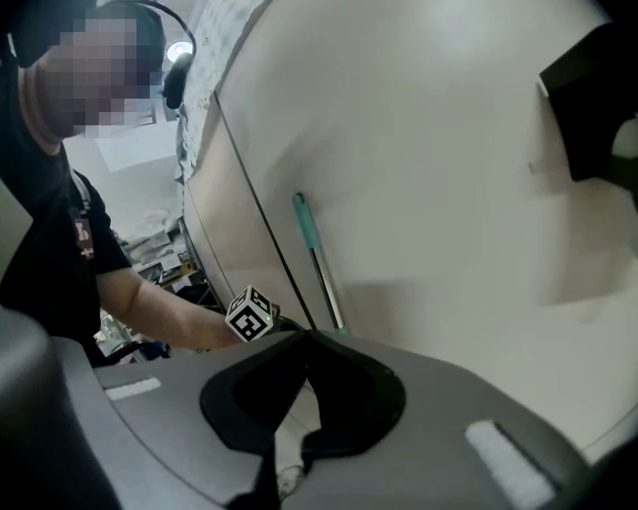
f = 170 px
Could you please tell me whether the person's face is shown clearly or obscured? Obscured by pixelation
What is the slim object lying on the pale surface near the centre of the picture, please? A pen with a teal cap
Does pixel (286, 339) lie farther from the camera than the point near (315, 261)? Yes or no? No
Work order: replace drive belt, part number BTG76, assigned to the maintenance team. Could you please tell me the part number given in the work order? BTG76
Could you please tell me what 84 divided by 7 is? 84 divided by 7 is 12.
Is pixel (386, 220) nearer the camera than pixel (152, 271), or is it the reverse? Pixel (386, 220) is the nearer one.
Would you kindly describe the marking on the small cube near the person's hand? It has black and white square patterns, like a fiducial marker.
